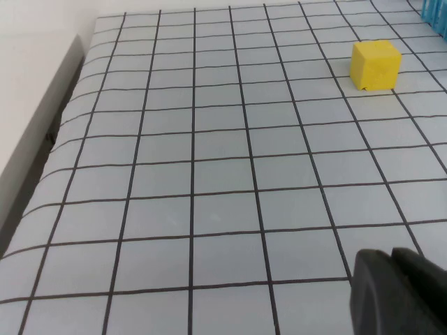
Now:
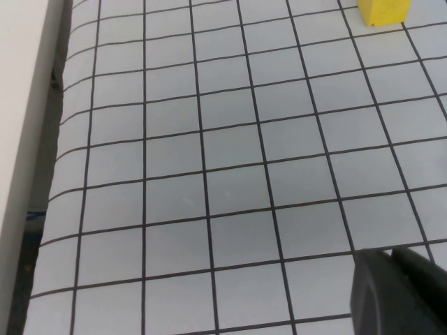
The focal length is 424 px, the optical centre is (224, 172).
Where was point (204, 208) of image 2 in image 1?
[188, 227]
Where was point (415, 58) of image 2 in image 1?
[406, 115]
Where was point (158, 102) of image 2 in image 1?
[153, 136]
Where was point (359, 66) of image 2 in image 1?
[351, 119]
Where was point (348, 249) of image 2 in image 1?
[344, 275]
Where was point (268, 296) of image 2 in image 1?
[252, 318]
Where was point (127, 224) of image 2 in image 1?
[101, 238]
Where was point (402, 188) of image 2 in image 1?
[400, 220]
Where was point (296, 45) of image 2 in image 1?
[291, 101]
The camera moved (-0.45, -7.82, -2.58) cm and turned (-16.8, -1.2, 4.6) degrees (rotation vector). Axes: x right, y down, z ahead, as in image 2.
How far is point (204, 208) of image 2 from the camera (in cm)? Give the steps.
Match in image 1: (188, 227)
Lens distortion: small
Corrected for the turn = (188, 227) rotated by (16.8, 1.2, -4.6) degrees = (196, 104)
Shift in y = 104 - 208 = -104 px
Pixels from centre = 104 - 172 = -68 px
Depth = (focal length * move down - pixels from centre * move ahead) / shift = (424 * (-7.82) - (-68) * (-2.58)) / (-104) = (-3315.68 - 175.44) / (-104) = -3491.12 / (-104) = 33.6 cm
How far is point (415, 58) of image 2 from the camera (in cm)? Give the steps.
Match in image 1: (406, 115)
Lens distortion: small
Corrected for the turn = (406, 115) rotated by (16.8, 1.2, -4.6) degrees = (424, -39)
Shift in y = -39 - 58 = -97 px
Pixels from centre = -39 - 172 = -211 px
Depth = (focal length * move down - pixels from centre * move ahead) / shift = (424 * (-7.82) - (-211) * (-2.58)) / (-97) = (-3315.68 - 544.38) / (-97) = -3860.06 / (-97) = 39.8 cm
